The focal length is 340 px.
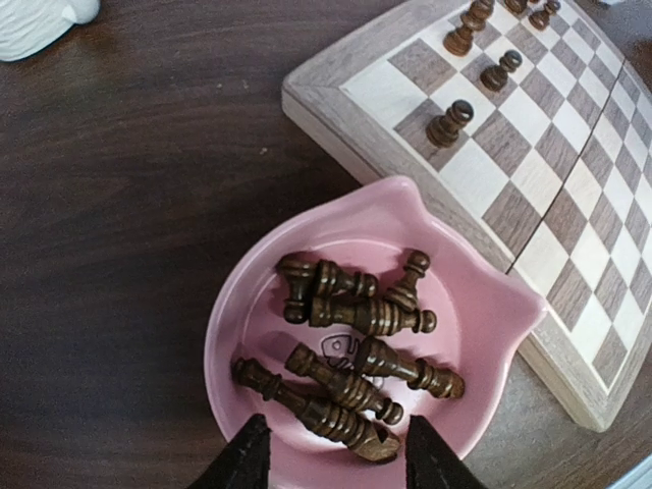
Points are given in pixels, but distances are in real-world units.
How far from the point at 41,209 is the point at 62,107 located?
66mm

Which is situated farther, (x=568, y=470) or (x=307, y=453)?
(x=568, y=470)

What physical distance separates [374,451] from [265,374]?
61 millimetres

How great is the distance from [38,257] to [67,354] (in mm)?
56

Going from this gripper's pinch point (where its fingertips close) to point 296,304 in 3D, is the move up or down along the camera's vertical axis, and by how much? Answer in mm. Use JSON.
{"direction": "up", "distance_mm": 32}

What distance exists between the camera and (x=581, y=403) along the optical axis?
0.156 metres

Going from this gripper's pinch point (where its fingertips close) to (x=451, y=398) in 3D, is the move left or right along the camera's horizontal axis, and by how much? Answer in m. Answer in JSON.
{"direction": "right", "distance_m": 0.055}

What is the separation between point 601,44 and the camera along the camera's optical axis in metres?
0.201

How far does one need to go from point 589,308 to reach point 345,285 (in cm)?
14.5

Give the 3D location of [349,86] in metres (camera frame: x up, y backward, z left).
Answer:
(0.082, -0.153, -0.007)

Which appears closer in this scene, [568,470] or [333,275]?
[333,275]

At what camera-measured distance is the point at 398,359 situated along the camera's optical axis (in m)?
0.144

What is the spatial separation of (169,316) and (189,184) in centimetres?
6.6

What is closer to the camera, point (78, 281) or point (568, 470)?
point (78, 281)

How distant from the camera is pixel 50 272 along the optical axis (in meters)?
0.142

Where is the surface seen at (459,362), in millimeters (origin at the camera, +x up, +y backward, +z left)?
(-54, -159, -62)

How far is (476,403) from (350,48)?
7.28 inches

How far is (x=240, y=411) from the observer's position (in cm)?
12.6

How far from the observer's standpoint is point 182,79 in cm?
16.6

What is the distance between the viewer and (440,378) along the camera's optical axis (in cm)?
14.4

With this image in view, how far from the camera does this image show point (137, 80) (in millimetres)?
162

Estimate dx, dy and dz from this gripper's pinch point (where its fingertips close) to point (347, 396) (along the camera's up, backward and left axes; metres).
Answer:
(-0.006, -0.041, -0.004)

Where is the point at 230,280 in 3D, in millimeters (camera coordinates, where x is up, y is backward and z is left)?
(-10, -120, 38)

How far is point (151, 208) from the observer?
156 mm

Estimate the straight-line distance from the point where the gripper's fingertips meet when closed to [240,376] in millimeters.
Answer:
56
